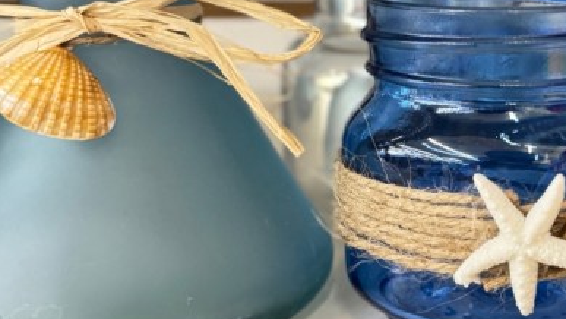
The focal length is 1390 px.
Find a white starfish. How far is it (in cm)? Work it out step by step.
Pixel: (522, 243)
Opposite edges: (478, 283), (560, 174)
Size in pixels = √((560 − 478)² + (283 − 174)²) = 136 px
Actual size ≈ 3.7 cm
Distance = focal length × actual size ÷ size in pixels = 1390 × 3.7 ÷ 136 = 37.8 cm
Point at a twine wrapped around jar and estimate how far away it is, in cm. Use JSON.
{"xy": [471, 226], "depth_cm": 38.2}
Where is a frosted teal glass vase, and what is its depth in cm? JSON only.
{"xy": [120, 196], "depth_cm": 39.7}
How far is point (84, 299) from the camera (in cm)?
38.6
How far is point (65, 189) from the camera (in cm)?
39.6
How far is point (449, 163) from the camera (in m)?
0.39
